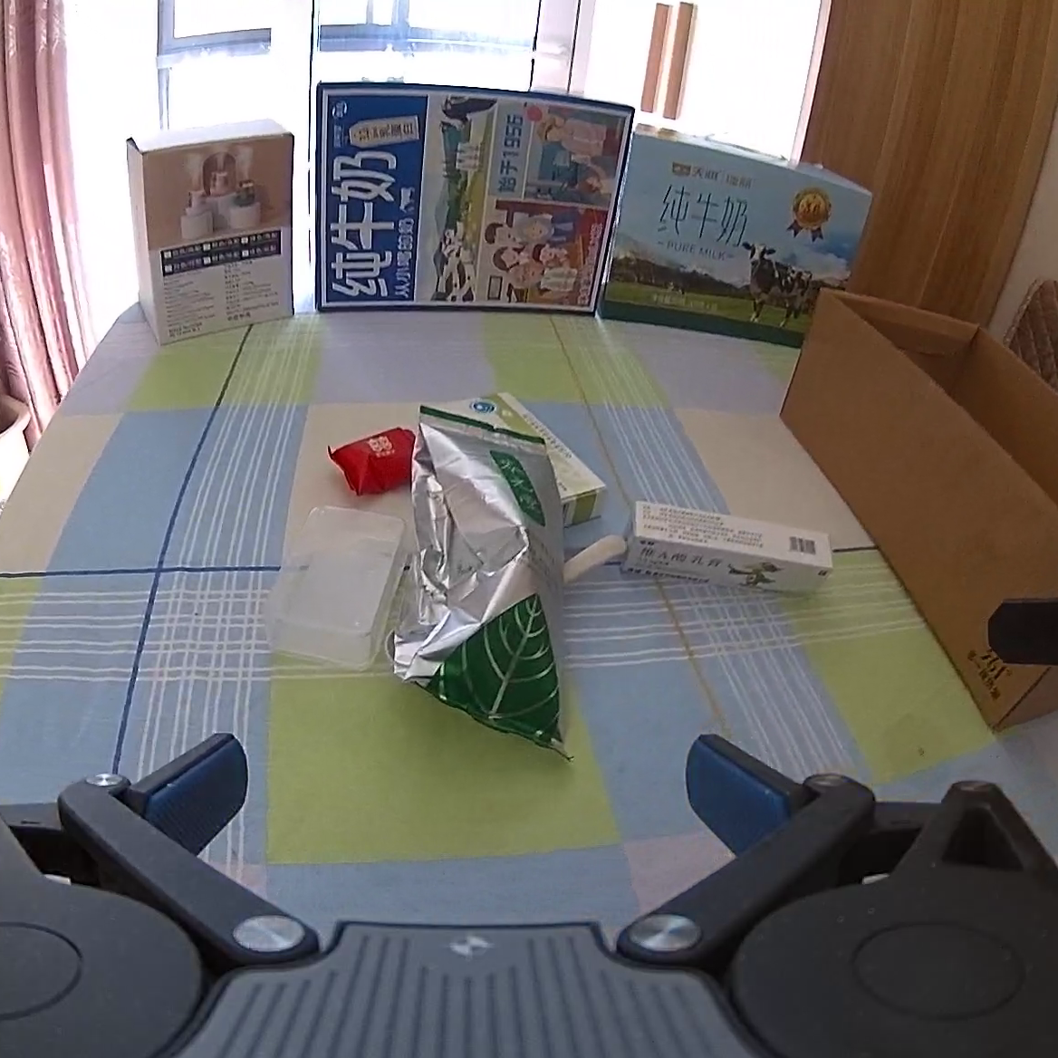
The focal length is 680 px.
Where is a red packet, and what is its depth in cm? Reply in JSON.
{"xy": [373, 457], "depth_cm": 40.5}
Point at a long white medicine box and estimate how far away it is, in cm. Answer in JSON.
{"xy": [731, 548], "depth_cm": 35.8}
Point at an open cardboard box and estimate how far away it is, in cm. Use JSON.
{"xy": [971, 471], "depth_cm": 32.4}
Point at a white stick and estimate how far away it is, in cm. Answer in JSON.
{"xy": [595, 557], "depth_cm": 36.7}
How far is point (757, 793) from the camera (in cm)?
10.1
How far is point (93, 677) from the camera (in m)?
0.30
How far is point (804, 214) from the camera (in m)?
0.55
